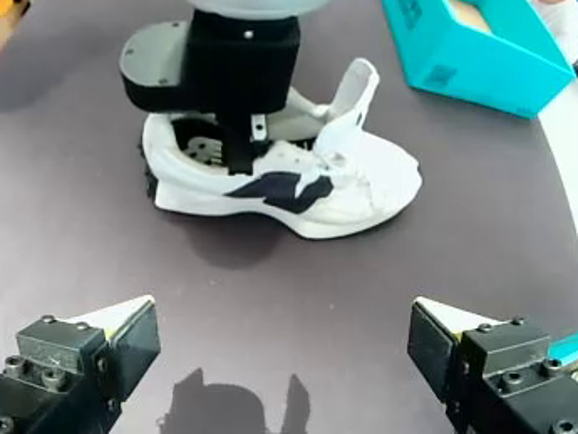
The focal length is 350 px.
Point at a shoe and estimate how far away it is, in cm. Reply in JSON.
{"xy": [337, 186], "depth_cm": 33.1}
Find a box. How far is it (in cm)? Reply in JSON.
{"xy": [490, 52], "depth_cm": 42.7}
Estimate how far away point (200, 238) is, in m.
0.340
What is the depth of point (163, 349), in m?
0.282
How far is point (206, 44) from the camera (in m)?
0.179
